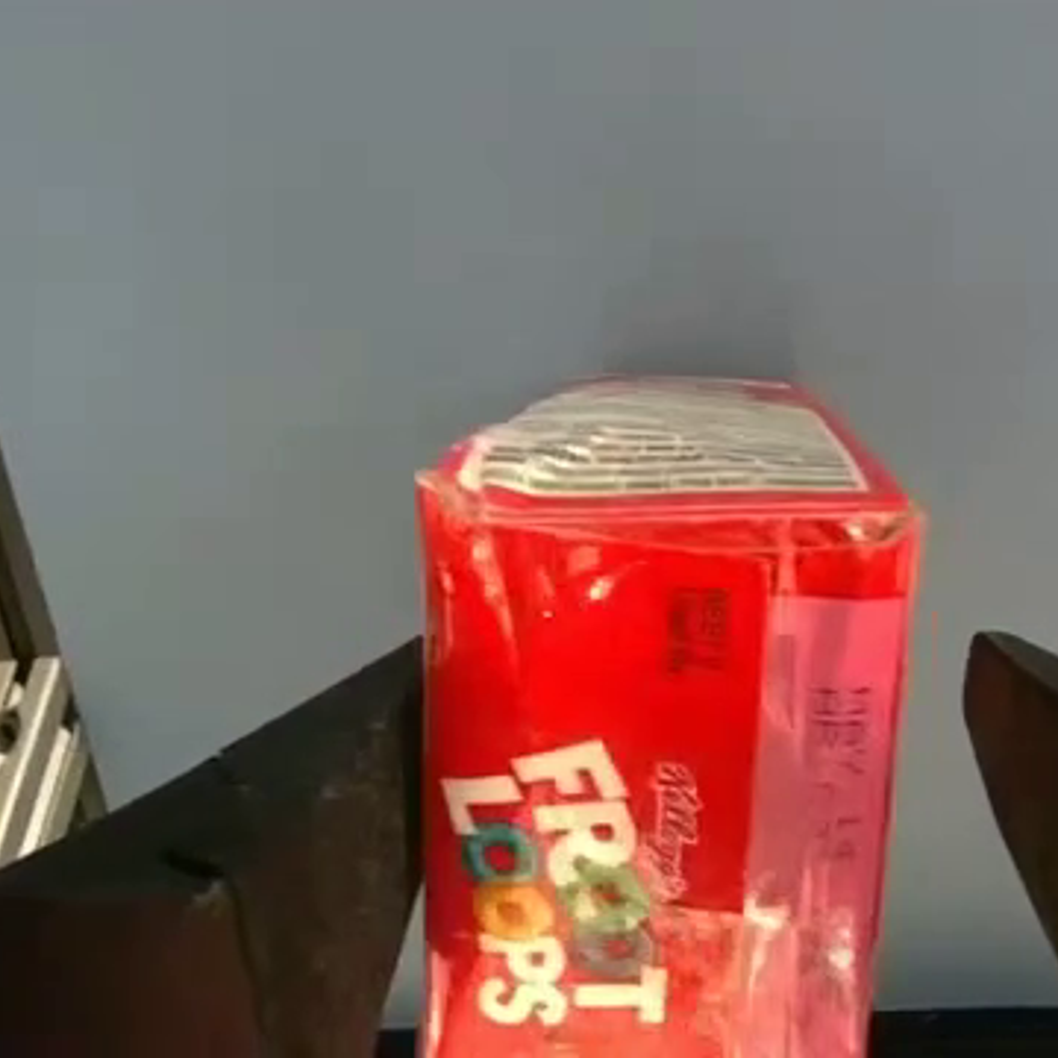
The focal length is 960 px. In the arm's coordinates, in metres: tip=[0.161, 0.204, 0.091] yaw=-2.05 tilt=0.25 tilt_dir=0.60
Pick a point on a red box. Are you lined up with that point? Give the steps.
Red box: at (656, 733)
Where the gripper would land: (730, 682)
Offset right in the image ≈ -0.002 m
Offset up in the image ≈ 0.008 m, ignoring height (the point only appears below the landing spot because of the viewpoint)
Image right, in the arm's axes = (cos(yaw), sin(yaw)) = (cos(-2.05), sin(-2.05)) = (-0.461, -0.887)
Image up, in the arm's axes = (-sin(yaw), cos(yaw)) = (0.887, -0.461)
Move = offset right × image right + offset up × image up = -0.002 × (-0.461, -0.887) + 0.008 × (0.887, -0.461) = (0.008, -0.002) m
Goal = tip + move = (0.161, 0.204) + (0.008, -0.002) = (0.169, 0.202) m
Length of the move = √(0.008² + (-0.002)²) = 0.008 m
Lined up (within 0.02 m)? 0.008 < 0.02, so yes
